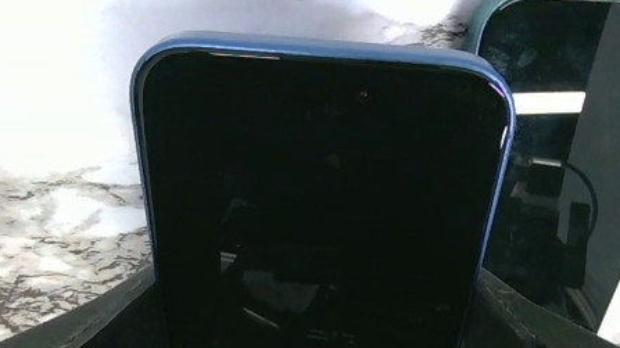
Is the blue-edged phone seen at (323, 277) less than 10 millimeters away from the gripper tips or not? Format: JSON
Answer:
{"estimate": false}
